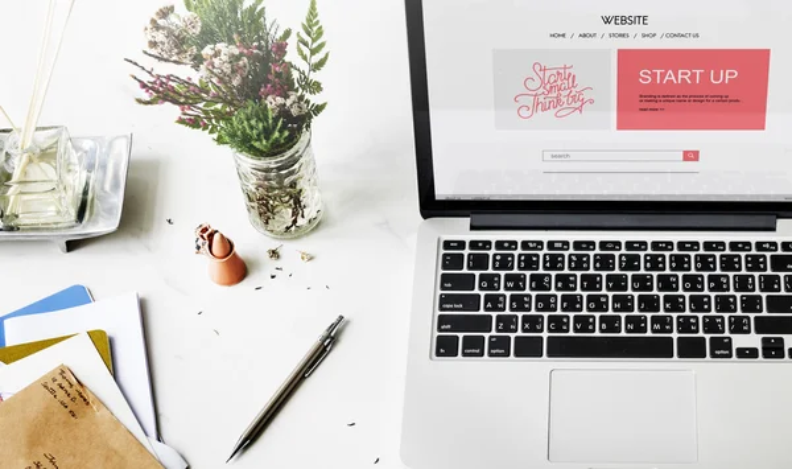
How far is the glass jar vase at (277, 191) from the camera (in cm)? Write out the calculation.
Edges: (308, 131), (269, 237)
Real size ~ 11.6 cm
Apparent size = sqrt((308 - 269)**2 + (237 - 131)**2) = 113 px
Focal length ~ 1020 px
Distance from the camera = focal length * real size / apparent size = 1020 * 11.6 / 113 = 104.7 cm
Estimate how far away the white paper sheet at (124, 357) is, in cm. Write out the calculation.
Edges: (5, 342), (146, 342)
Real size ~ 14.0 cm
Apparent size = 146 - 5 = 141 px
Distance from the camera = focal length * real size / apparent size = 1020 * 14.0 / 141 = 101.3 cm
